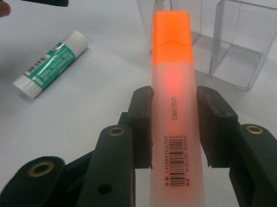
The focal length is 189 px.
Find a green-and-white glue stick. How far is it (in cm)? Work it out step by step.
Pixel: (51, 64)
Edges: (22, 92), (83, 35)
Size in the image = sqrt((83 - 22)^2 + (92 - 35)^2) = 83 px
Physical size ≈ 9.8 cm
Distance = focal length * physical size / size in the image = 189 * 9.8 / 83 = 22.3 cm
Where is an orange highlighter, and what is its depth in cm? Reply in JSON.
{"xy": [173, 103], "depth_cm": 8.9}
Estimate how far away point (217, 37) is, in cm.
15.6
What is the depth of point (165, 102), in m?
0.09
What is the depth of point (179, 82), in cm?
9.2
